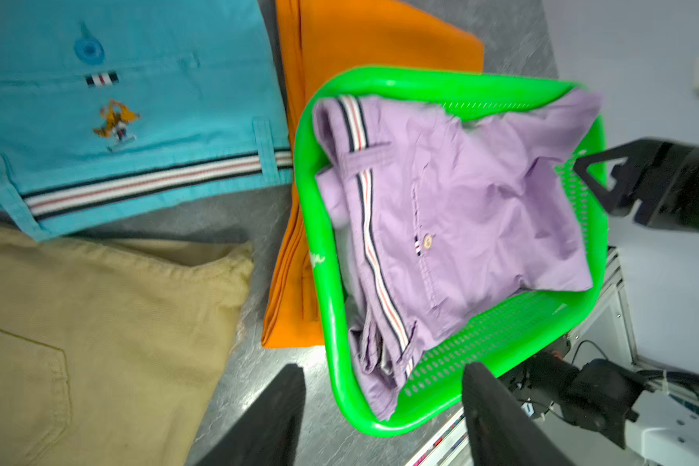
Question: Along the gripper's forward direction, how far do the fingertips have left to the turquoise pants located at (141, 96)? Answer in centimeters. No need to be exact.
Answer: Around 16 cm.

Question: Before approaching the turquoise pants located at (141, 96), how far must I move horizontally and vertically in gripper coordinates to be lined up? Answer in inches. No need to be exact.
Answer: Left: 7 in; up: 3 in.

